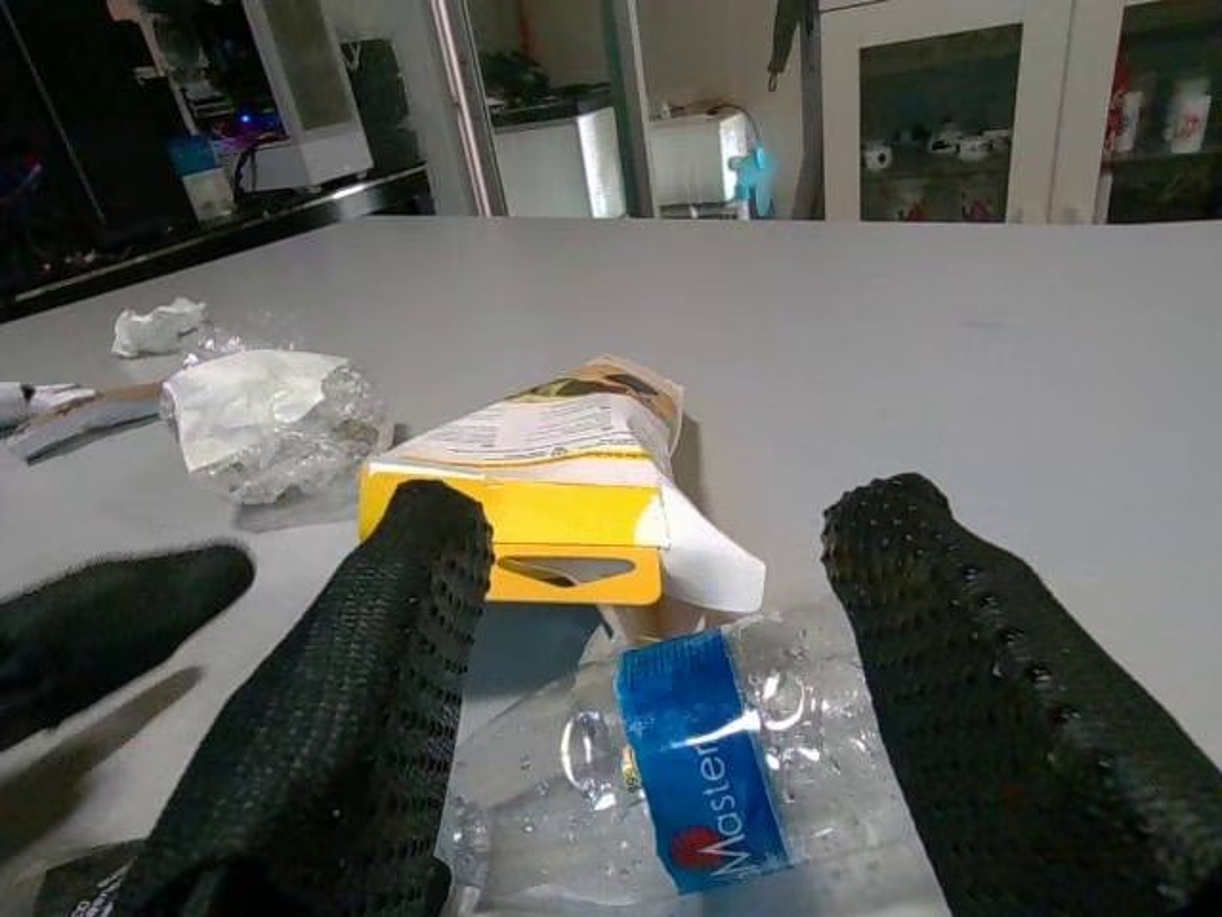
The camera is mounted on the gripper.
Q: I'd like the distance from the camera to the blue label. No need to be exact.
A: That's 14 cm.
Q: Please work out how wide the blue label is. No need to be exact.
A: Maybe 2 cm.
